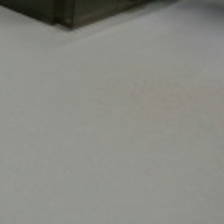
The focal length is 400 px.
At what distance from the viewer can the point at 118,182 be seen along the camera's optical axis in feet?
0.71

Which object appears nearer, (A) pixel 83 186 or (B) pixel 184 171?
(A) pixel 83 186

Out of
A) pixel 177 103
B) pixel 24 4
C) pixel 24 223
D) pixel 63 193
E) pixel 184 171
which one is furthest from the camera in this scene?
pixel 24 4

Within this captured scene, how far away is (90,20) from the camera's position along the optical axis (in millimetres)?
422

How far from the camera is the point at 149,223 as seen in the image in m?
0.20

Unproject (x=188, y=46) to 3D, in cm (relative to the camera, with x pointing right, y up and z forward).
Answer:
(7.2, 6.2, 40.3)

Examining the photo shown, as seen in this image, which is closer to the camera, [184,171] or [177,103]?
[184,171]

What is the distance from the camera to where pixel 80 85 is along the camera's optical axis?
0.30 m

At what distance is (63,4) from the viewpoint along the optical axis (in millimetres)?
395

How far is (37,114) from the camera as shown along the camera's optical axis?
0.26 m

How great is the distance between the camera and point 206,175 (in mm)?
235

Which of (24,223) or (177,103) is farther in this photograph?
(177,103)

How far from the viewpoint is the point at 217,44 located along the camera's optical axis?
0.42 metres

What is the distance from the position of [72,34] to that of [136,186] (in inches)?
8.42

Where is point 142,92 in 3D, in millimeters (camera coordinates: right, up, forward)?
(22, 14, 309)

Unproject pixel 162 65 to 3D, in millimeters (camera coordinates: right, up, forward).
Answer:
(42, 40, 356)

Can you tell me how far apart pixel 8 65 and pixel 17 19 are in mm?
104

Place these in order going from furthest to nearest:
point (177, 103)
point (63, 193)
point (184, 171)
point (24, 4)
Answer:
point (24, 4), point (177, 103), point (184, 171), point (63, 193)

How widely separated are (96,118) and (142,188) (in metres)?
0.07

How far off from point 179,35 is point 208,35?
0.03m

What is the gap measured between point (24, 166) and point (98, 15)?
10.05 inches

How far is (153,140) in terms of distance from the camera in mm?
256

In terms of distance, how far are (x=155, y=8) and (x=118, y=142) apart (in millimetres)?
282
